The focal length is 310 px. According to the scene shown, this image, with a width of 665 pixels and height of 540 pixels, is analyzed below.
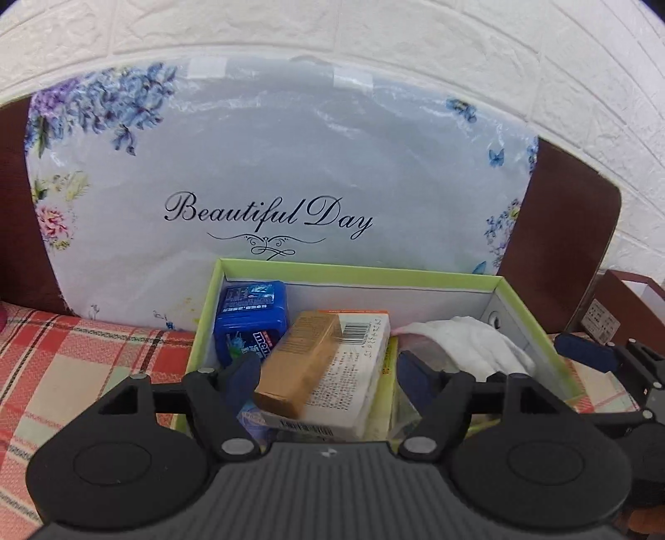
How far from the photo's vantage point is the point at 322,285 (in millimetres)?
267

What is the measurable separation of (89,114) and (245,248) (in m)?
0.186

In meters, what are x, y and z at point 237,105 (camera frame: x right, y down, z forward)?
(-0.065, -0.126, 0.189)

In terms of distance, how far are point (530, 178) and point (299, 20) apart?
0.252 metres

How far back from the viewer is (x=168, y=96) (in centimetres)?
17.6

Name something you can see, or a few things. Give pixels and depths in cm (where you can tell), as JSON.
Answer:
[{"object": "brown cardboard box", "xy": [623, 303]}, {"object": "open light-green cardboard box", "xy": [357, 272], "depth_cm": 26.5}, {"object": "white printed carton", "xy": [353, 374], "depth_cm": 20.5}, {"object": "tan rectangular carton", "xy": [299, 362], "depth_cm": 19.1}, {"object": "blue mint tin", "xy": [251, 316], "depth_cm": 21.6}]

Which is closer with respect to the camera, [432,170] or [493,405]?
[493,405]

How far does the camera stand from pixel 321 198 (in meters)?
0.237

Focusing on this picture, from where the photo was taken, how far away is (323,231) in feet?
0.830

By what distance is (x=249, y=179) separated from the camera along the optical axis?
0.727 ft

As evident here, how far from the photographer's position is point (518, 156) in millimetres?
229

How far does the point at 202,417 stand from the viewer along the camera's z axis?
70 millimetres

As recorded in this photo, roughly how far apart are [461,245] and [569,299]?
23.8cm

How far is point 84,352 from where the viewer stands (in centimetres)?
23.4

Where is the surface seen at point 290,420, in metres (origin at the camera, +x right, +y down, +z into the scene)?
(-0.024, 0.086, 0.177)

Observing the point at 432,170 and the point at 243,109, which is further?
the point at 432,170

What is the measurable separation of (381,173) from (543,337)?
0.653 ft

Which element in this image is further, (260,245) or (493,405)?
(260,245)
